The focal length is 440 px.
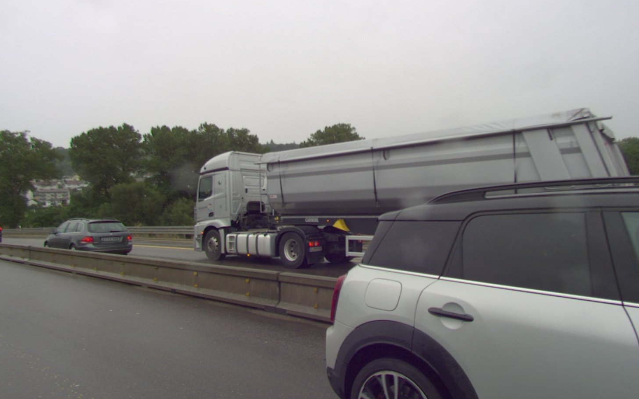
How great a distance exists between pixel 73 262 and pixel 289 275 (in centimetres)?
580

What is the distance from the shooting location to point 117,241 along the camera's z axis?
13948 mm

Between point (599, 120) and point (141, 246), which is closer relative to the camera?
point (599, 120)

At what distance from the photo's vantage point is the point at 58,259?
503 inches

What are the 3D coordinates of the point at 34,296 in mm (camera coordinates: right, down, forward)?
(-5514, 1829, 8554)

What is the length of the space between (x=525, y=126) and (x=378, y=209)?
6610mm

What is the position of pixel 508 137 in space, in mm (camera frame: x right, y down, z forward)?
(3665, -1167, 8410)

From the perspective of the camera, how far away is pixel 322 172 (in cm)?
1150

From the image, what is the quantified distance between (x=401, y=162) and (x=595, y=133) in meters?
3.84

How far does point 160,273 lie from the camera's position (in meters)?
8.80

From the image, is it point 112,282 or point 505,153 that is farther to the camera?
point 112,282

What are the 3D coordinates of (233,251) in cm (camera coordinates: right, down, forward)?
(-272, 161, 1386)

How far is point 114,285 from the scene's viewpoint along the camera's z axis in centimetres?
976

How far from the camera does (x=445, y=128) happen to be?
9.18 meters

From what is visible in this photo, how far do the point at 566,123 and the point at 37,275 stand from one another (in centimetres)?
1310

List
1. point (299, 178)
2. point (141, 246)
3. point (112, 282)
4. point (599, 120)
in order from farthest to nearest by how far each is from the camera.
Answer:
point (141, 246) > point (299, 178) > point (112, 282) > point (599, 120)

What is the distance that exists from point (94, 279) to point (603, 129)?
11.3m

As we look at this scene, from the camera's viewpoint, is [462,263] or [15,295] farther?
[15,295]

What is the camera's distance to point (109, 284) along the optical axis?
996cm

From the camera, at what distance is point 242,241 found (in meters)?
13.5

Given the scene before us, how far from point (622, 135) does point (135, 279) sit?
961cm

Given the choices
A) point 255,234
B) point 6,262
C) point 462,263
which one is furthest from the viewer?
point 6,262

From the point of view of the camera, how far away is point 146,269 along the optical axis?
9223mm
